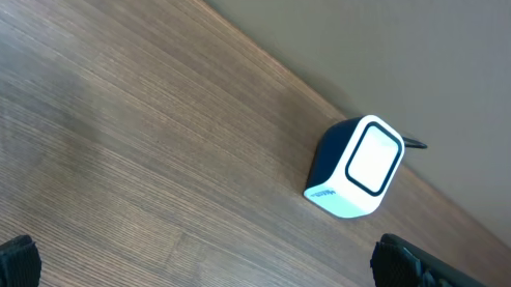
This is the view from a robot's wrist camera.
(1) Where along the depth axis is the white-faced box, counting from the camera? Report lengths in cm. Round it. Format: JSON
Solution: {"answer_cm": 43}
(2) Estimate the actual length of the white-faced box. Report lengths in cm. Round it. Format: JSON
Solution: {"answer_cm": 14}
